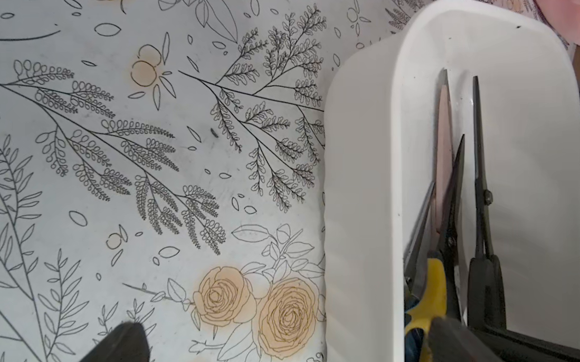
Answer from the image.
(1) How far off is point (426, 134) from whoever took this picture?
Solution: 237 mm
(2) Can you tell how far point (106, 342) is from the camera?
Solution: 87 mm
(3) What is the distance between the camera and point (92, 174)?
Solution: 139 mm
